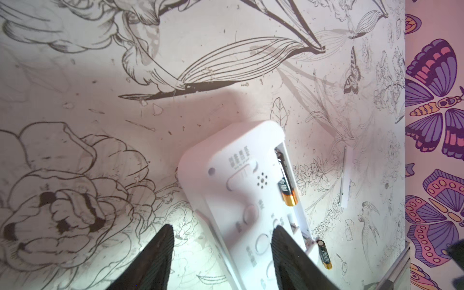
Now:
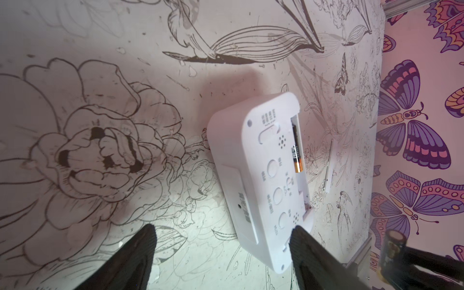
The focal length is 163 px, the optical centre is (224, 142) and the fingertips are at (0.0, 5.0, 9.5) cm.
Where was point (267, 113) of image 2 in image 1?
[237, 153]
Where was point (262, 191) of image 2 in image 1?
[239, 245]
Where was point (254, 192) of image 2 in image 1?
[227, 248]
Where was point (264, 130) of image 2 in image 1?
[234, 174]
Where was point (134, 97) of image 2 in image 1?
[88, 152]
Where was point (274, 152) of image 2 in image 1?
[251, 195]
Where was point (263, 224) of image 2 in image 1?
[243, 281]
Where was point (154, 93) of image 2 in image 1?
[112, 142]
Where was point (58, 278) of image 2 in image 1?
out of view
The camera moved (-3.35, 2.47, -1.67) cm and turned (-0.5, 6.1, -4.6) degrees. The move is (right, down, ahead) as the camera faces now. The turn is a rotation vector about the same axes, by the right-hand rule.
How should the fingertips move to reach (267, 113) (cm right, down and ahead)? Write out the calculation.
Match in image 1: (237, 153)
Lens distortion: small
Corrected for the turn = (237, 153) rotated by (0.5, -6.1, 4.6) degrees = (219, 152)
Shift in x = 219 − 267 = -48 px
Pixels from centre = 219 − 224 = -5 px
Depth = (focal length × move right − pixels from centre × move ahead) ÷ shift = (163 × (-3.35) − (-5) × (-1.67)) ÷ (-48) = (-546.05 − 8.35) ÷ (-48) = -554.4 ÷ (-48) = 11.5 cm
Right of the camera ≈ 3.1 cm
Down from the camera ≈ -1.9 cm
Offset = (right, down, depth) − fingertips = (3.1, -1.9, 11.5) − (0.0, 5.0, 9.5) = (3.1, -6.9, 2.0) cm
Would the fingertips close on that exact spot? no
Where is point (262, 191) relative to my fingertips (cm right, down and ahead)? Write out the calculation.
Match in image 1: (239, 245)
Lens distortion: small
Corrected for the turn = (239, 245) rotated by (0.5, -6.1, 4.6) degrees = (213, 243)
Shift in y = 243 − 191 = 52 px
Pixels from centre = 243 − 142 = 101 px
Depth = (focal length × move down − pixels from centre × move ahead) ÷ shift = (163 × 2.47 − 101 × (-1.67)) ÷ 52 = (402.61 − (-168.67)) ÷ 52 = 571.28 ÷ 52 = 11.0 cm
Right of the camera ≈ 2.6 cm
Down from the camera ≈ 3.1 cm
Offset = (right, down, depth) − fingertips = (2.6, 3.1, 11.0) − (0.0, 5.0, 9.5) = (2.6, -1.9, 1.5) cm
Would the fingertips close on that exact spot? no
